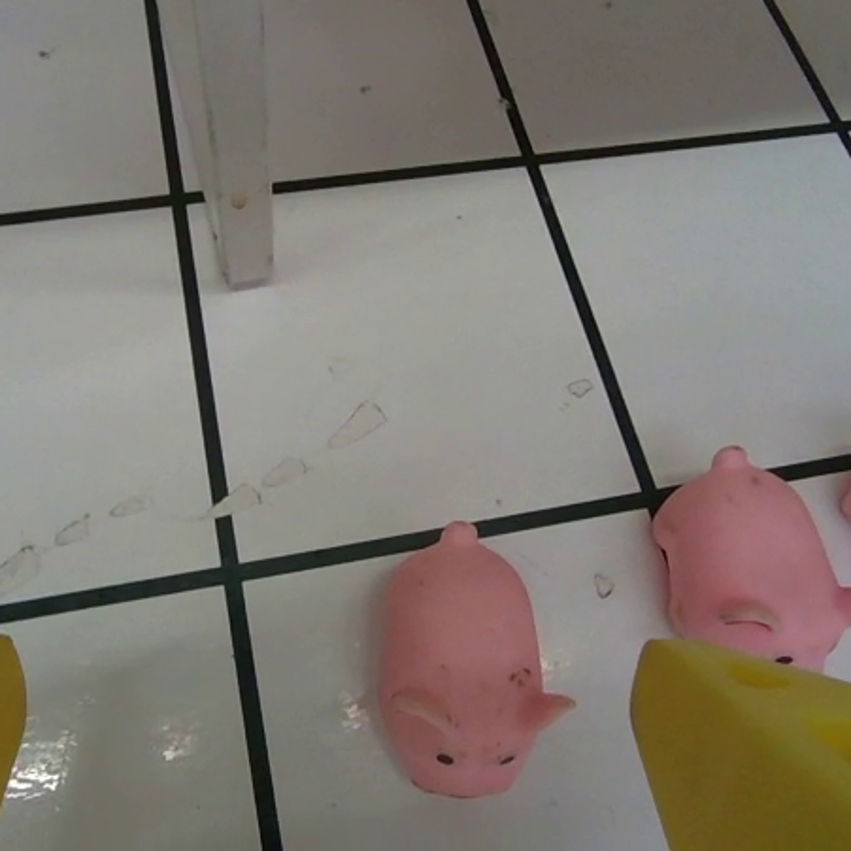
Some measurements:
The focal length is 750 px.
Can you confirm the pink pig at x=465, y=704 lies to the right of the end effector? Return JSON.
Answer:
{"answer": true}
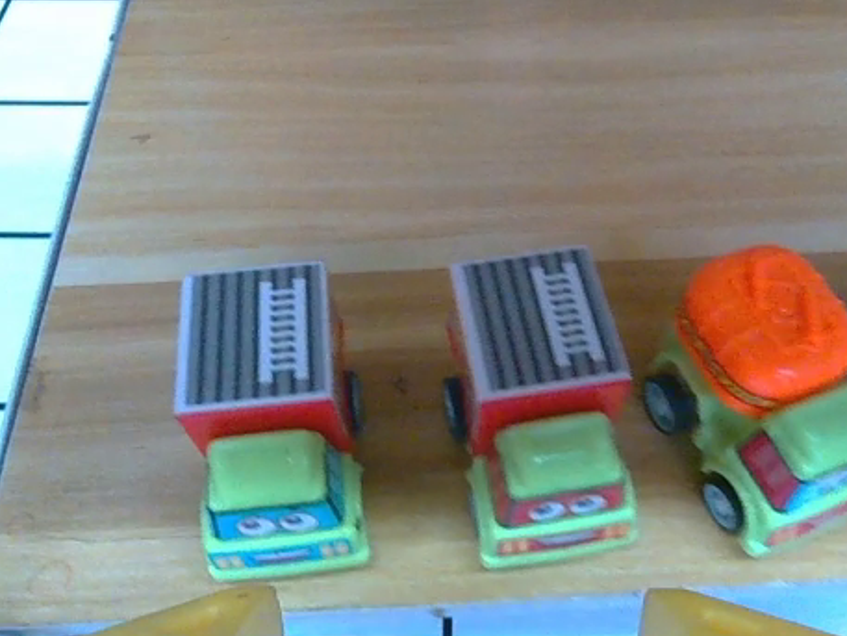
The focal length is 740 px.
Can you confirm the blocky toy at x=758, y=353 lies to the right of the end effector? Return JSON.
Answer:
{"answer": true}
